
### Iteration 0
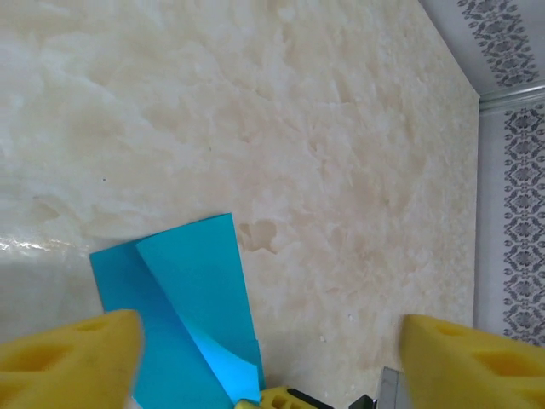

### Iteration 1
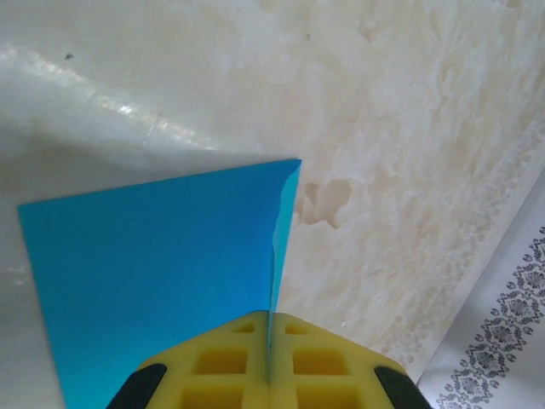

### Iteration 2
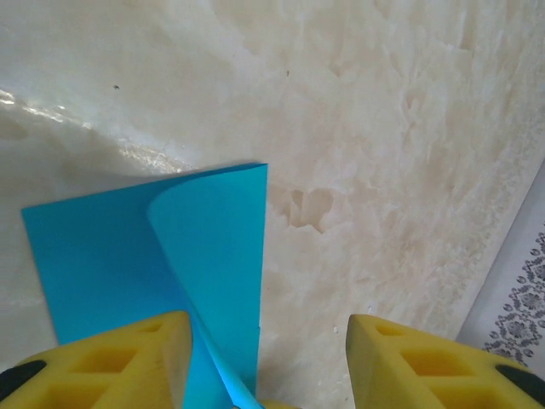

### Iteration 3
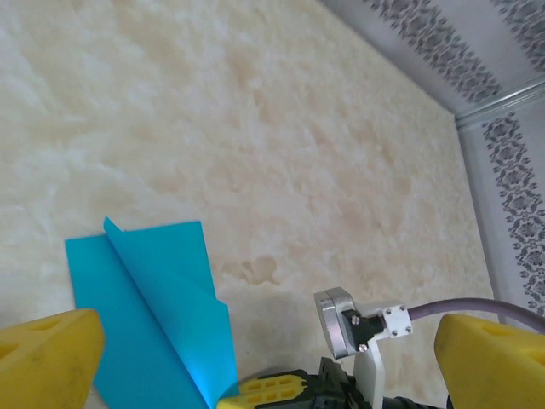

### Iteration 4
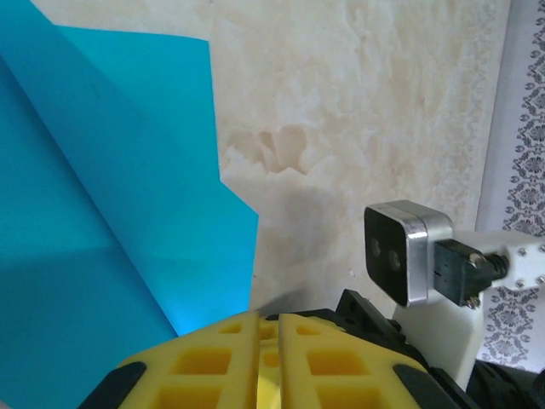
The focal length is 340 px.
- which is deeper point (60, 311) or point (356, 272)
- Point (356, 272).
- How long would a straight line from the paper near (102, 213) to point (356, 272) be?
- 20.9 cm.
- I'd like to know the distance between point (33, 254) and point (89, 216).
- 1.9 cm.
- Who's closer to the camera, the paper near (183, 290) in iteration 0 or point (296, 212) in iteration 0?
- The paper near (183, 290) in iteration 0.
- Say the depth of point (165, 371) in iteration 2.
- 7.4 cm.
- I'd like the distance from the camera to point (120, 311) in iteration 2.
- 13.7 cm.
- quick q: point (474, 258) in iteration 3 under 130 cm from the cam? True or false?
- True.
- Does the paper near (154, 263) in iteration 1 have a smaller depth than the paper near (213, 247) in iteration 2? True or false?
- True.
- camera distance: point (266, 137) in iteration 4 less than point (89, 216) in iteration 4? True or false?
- False.
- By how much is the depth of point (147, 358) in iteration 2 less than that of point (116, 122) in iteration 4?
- 4.7 cm.
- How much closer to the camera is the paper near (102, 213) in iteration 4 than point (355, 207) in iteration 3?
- 31.6 cm.
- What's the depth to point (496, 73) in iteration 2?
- 32.4 cm.
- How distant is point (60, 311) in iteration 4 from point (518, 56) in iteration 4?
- 83.8 cm.
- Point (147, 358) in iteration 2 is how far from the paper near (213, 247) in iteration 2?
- 9.0 cm.
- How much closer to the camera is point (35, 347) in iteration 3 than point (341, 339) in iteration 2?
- 22.1 cm.
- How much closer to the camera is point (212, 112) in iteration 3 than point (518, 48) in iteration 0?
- 30.4 cm.
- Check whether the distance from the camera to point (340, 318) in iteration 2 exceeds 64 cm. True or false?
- False.
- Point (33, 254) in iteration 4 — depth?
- 10.1 cm.
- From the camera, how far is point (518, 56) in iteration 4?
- 64.4 cm.
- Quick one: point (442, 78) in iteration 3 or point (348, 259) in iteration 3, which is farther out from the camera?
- Point (442, 78) in iteration 3.
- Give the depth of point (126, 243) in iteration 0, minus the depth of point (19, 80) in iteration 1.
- 12.6 cm.
